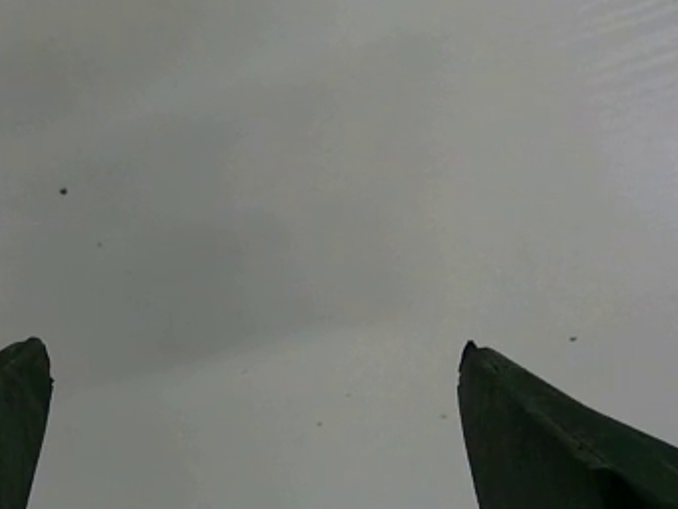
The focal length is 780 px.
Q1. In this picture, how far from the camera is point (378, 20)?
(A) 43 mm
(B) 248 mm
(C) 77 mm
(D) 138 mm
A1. (B)

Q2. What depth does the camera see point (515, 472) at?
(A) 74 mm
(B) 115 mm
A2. (B)

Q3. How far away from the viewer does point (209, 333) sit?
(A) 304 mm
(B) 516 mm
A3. (A)

